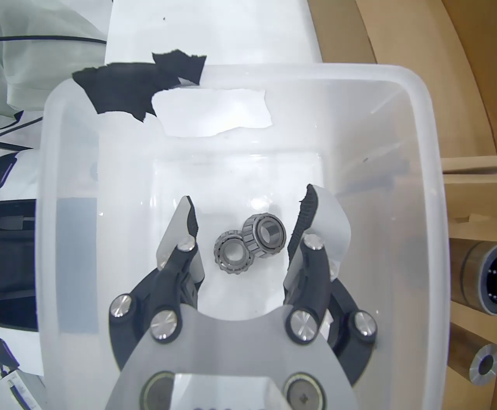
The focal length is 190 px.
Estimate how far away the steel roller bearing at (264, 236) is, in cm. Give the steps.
Real size ≈ 3.5 cm
Edge pixels: (254, 214), (273, 254)
Size in the image = √((273 − 254)² + (254 − 214)²) = 44 px
Distance = focal length × real size / size in the image = 190 × 3.5 / 44 = 15.1 cm
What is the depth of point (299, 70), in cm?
8.8
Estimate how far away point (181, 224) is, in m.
0.098
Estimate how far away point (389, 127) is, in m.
0.101
